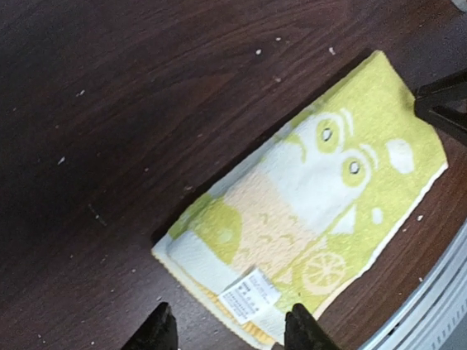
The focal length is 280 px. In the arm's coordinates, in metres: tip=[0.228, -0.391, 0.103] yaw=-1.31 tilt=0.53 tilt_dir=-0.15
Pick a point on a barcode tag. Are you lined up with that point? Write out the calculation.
Barcode tag: at (250, 294)
Where the gripper would land: (204, 266)
Gap right in the image ≈ 0.032 m
Gap up in the image ≈ -0.024 m
Image right, in the arm's axes = (cos(yaw), sin(yaw)) = (cos(-1.31), sin(-1.31)) = (0.258, -0.966)
Image up, in the arm's axes = (-sin(yaw), cos(yaw)) = (0.966, 0.258)
Move = gap right × image right + gap up × image up = 0.032 × (0.258, -0.966) + (-0.024) × (0.966, 0.258) = (-0.015, -0.037) m
Target = tip + move = (0.228, -0.391) + (-0.015, -0.037) = (0.213, -0.428) m
Length of the move = √((-0.015)² + (-0.037)²) = 0.040 m
Lined up (within 0.02 m)? 0.040 ≥ 0.02, so no
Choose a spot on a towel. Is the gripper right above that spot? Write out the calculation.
Towel: at (306, 213)
Where the gripper would land: (204, 266)
Gap right in the image ≈ 0.071 m
Gap up in the image ≈ 0.030 m
Image right, in the arm's axes = (cos(yaw), sin(yaw)) = (cos(-1.31), sin(-1.31)) = (0.258, -0.966)
Image up, in the arm's axes = (-sin(yaw), cos(yaw)) = (0.966, 0.258)
Move = gap right × image right + gap up × image up = 0.071 × (0.258, -0.966) + 0.030 × (0.966, 0.258) = (0.047, -0.061) m
Target = tip + move = (0.228, -0.391) + (0.047, -0.061) = (0.275, -0.452) m
Length of the move = √(0.047² + (-0.061)²) = 0.077 m
Lined up (within 0.02 m)? 0.077 ≥ 0.02, so no
